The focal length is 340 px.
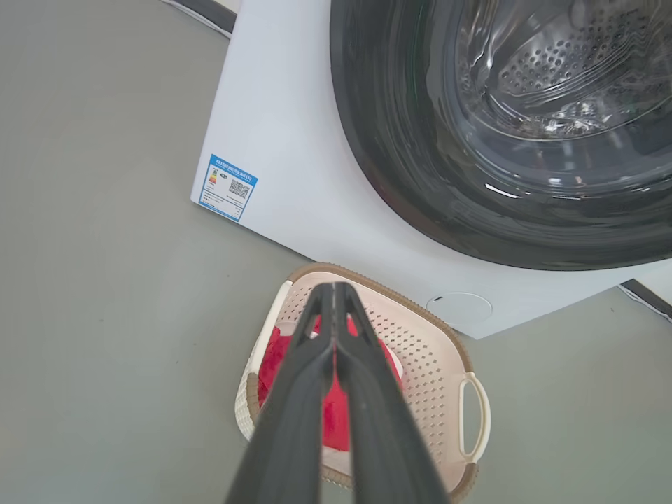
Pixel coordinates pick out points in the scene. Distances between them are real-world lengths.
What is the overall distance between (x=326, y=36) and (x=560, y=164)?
288 mm

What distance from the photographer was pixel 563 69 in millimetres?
318

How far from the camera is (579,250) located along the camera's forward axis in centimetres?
39.5

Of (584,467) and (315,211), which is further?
(584,467)

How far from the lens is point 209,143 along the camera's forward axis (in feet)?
1.427

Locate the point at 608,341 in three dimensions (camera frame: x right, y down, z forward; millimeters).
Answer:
(741, 246, 902)

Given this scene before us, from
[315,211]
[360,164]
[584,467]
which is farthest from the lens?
[584,467]

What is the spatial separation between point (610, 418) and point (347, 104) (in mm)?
932

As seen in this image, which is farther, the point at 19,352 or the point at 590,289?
the point at 590,289

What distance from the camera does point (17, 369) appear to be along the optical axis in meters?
0.349

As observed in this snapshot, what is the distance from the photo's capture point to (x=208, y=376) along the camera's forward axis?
1.434ft

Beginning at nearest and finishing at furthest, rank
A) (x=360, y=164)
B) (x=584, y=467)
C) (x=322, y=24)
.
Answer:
1. (x=322, y=24)
2. (x=360, y=164)
3. (x=584, y=467)

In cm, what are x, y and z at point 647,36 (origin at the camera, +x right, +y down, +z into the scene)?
(28.0, -19.3, 28.1)

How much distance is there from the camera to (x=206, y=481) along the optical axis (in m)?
0.387

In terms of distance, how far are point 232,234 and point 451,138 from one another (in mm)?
367

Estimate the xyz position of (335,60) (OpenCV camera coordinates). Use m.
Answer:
(0.000, -0.175, 0.302)

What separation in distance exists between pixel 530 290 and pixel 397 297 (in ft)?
0.729

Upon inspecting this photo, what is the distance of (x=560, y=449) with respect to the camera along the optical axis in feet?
2.147

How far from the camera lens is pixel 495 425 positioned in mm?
609

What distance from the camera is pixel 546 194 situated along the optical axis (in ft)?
1.250

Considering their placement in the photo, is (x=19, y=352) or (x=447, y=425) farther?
(x=447, y=425)

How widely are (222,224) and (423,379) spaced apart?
0.405 meters

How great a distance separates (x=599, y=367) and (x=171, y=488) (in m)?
0.958
